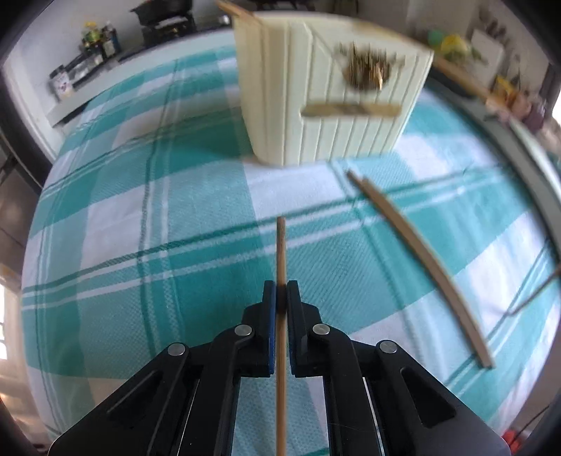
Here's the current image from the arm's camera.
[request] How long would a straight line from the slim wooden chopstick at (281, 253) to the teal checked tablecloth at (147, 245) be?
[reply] 4.3 in
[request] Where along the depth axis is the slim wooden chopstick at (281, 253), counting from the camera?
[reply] 5.3 in
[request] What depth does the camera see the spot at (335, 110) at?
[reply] 5.7 in
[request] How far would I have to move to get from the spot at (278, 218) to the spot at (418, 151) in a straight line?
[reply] 8.0 in
